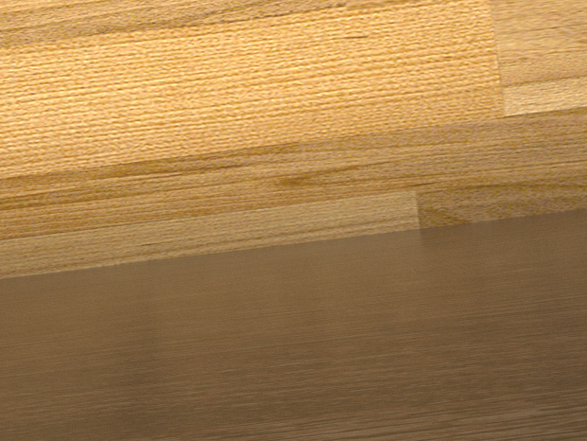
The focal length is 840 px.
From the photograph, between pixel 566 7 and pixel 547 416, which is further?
pixel 566 7

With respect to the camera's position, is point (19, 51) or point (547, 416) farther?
point (19, 51)

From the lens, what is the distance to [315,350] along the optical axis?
51 cm

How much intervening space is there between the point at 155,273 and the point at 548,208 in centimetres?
60

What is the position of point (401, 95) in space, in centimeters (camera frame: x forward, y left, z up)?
(126, -16, 19)

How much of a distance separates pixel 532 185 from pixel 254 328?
78cm

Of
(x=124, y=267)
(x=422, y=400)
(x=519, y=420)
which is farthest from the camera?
(x=124, y=267)

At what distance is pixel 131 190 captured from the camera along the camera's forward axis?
1.24 m

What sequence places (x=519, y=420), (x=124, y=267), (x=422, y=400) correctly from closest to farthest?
(x=519, y=420), (x=422, y=400), (x=124, y=267)

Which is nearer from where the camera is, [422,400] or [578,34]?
[422,400]

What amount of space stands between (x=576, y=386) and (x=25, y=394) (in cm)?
29

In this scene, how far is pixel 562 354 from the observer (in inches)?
17.4

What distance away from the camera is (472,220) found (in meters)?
1.27

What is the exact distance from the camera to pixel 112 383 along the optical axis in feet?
1.58

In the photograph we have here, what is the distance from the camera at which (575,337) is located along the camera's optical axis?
476 mm

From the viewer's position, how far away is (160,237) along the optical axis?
4.09 ft

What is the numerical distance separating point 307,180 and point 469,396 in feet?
2.89

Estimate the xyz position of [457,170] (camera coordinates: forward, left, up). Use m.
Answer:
(1.27, -0.24, 0.07)

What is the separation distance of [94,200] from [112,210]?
31mm

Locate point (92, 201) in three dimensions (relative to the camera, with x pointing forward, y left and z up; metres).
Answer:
(1.24, 0.30, 0.03)

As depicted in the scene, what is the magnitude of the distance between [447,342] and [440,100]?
811mm

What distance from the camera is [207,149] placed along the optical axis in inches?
49.0

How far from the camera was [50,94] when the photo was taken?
4.02 feet
